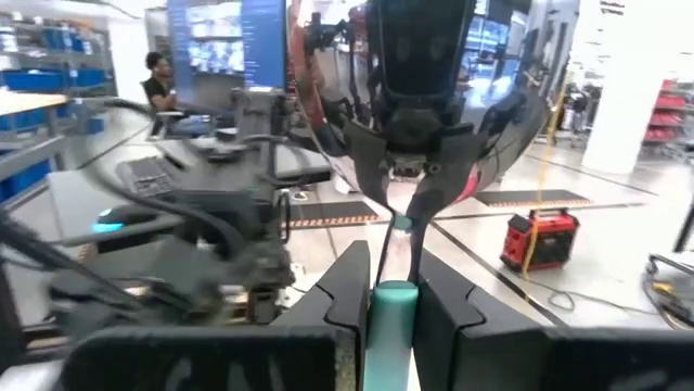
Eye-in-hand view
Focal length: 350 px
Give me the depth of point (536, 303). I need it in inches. Around 86.7in.
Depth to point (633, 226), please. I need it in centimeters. Around 341.8cm.
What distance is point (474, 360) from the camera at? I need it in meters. Maybe 0.056m.
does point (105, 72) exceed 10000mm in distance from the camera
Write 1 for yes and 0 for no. 0
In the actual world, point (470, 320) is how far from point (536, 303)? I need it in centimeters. Best guess: 251.2cm.
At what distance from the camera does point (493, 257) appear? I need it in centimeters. Roughly 275.5cm from the viewpoint.
